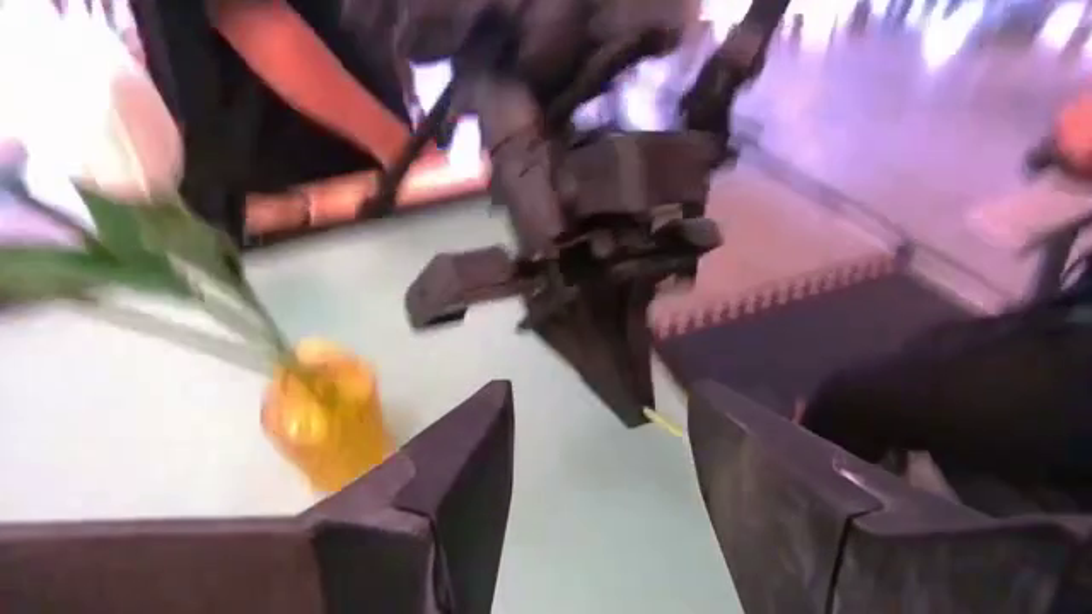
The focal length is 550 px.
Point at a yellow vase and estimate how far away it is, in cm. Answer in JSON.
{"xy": [325, 427], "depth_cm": 34.1}
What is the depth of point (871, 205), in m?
2.21
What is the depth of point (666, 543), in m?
0.34
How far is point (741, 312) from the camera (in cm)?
169.4
